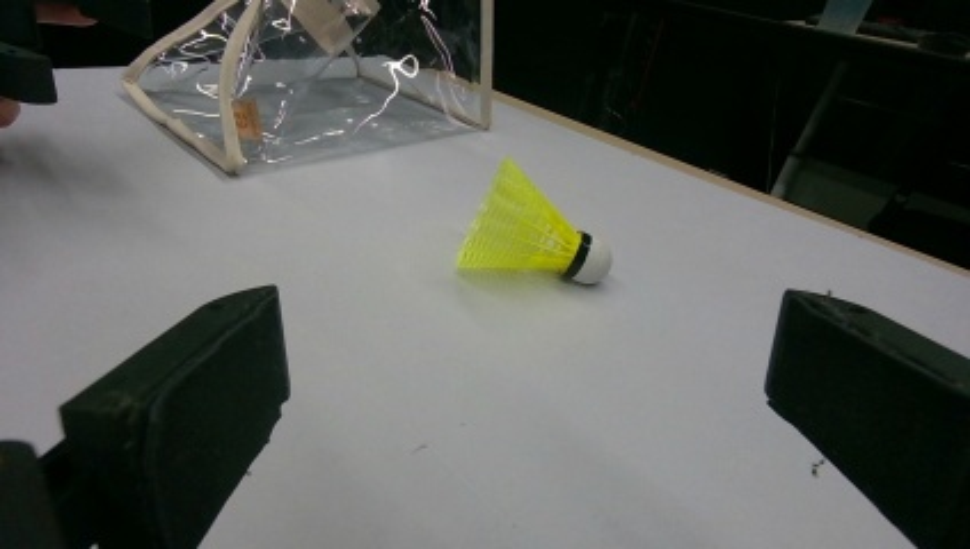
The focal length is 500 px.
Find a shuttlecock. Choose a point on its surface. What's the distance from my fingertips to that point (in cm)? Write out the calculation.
Where the fingertips would meet: pixel (523, 303), depth ~ 11.2 cm
Shuttlecock: pixel (522, 239), depth ~ 26.2 cm
Ahead = object depth - fingertip depth = 26.2 - 11.2 = 15.0 cm
Right of the fingertips ~ 1.1 cm
Down from the fingertips ~ -2.5 cm
Straight-line distance = sqrt(ahead**2 + right**2 + down**2) = sqrt(15.0**2 + 1.1**2 + (-2.5)**2) = 15.2 cm
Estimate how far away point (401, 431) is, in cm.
18.3
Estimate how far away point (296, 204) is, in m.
0.316
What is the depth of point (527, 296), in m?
0.267
